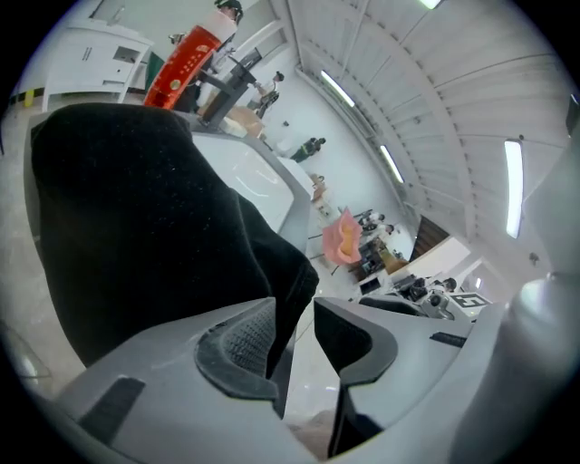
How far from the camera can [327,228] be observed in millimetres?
2232

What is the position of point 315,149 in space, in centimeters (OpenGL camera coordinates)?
(62.8, 248.3, -375.7)

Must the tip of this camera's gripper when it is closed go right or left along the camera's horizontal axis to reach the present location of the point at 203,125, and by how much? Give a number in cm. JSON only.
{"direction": "left", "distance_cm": 24.8}

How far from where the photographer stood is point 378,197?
13.586 feet

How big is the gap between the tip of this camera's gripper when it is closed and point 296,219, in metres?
0.30

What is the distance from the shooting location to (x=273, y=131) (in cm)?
380.3

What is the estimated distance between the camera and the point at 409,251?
4182 millimetres

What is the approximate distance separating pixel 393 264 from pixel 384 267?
0.23 m

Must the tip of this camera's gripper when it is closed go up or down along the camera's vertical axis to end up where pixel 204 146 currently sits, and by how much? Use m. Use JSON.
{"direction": "up", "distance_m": 0.264}

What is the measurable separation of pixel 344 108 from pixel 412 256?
501.5cm

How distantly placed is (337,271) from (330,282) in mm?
494

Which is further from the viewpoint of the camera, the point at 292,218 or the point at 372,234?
the point at 372,234

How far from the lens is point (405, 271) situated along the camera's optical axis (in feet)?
7.79

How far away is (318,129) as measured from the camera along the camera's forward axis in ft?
11.96

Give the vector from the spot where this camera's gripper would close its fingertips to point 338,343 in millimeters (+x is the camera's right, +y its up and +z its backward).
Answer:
(22, -23, 34)

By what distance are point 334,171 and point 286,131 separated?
1.99 metres

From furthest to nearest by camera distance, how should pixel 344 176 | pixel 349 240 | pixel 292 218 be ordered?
pixel 344 176, pixel 349 240, pixel 292 218

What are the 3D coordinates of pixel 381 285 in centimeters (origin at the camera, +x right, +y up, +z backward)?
(170.6, -107.7, -233.0)

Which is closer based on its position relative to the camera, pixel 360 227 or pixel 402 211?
pixel 360 227

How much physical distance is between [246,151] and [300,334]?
1.48 metres

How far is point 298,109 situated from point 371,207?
3965 millimetres

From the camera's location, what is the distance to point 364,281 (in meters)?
2.66

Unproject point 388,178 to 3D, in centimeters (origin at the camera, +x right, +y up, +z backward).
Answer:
(300.0, 171.3, -376.2)

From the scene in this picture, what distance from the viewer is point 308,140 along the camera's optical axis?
3699 mm

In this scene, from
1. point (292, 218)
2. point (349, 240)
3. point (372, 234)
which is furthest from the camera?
point (372, 234)

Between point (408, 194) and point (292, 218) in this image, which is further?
point (408, 194)

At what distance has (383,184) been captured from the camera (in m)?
3.97
